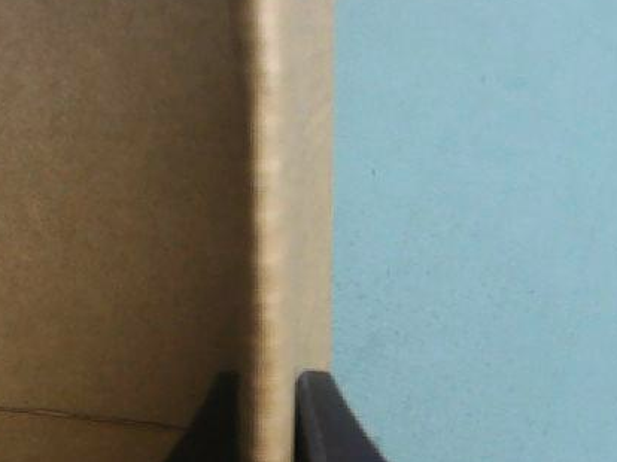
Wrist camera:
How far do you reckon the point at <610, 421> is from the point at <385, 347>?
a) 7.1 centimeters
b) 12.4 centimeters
b
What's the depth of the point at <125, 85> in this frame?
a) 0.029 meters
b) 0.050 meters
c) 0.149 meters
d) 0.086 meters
c
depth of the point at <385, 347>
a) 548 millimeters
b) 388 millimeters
b
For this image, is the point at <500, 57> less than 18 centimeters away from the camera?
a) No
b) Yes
a
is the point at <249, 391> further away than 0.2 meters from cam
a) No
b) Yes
a
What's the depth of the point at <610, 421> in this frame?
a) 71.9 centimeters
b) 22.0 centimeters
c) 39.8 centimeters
c
